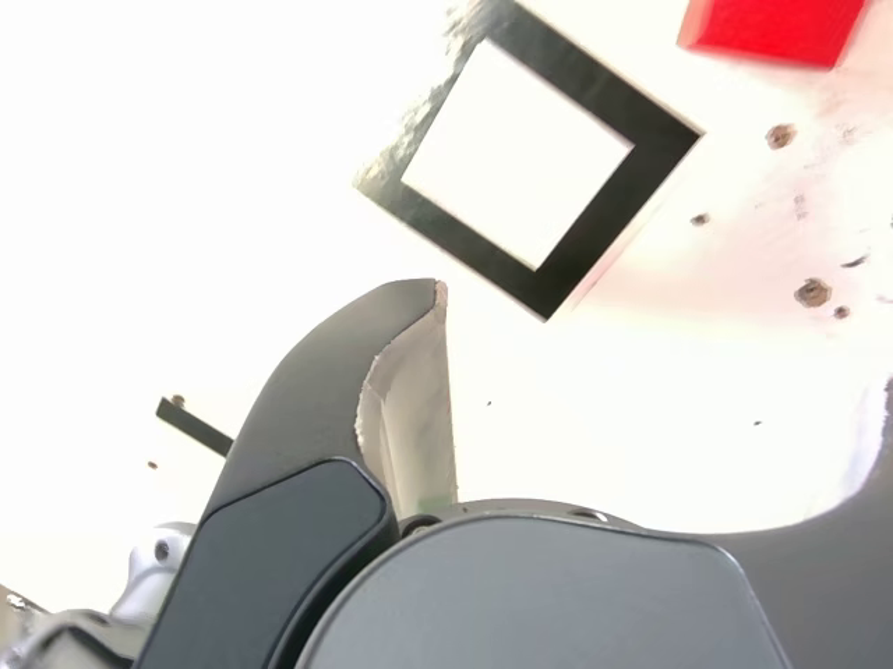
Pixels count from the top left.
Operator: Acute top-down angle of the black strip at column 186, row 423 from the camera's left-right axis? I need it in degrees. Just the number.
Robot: 32
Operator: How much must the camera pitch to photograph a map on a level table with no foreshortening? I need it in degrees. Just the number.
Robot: 29
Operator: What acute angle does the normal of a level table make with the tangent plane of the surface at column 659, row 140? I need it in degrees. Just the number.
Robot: 90
